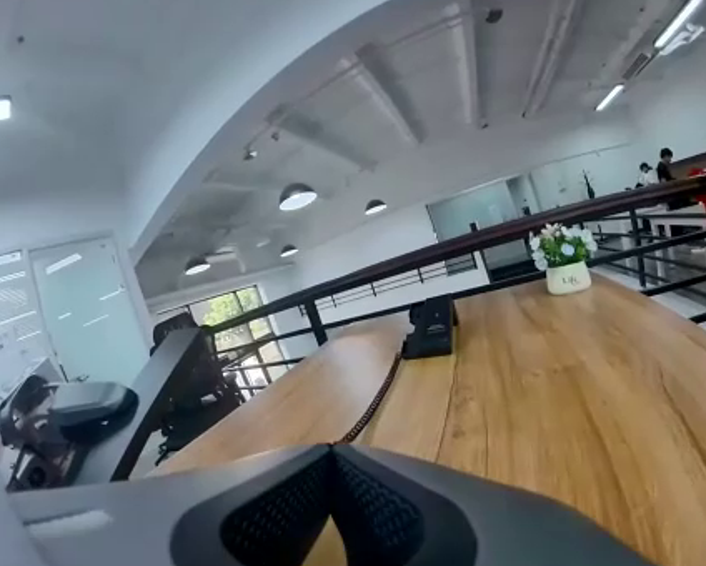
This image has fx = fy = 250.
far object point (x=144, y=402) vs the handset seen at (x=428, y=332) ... the handset seen at (x=428, y=332)
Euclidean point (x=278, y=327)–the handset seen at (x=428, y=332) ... 5.65 metres
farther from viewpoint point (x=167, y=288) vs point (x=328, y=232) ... point (x=328, y=232)
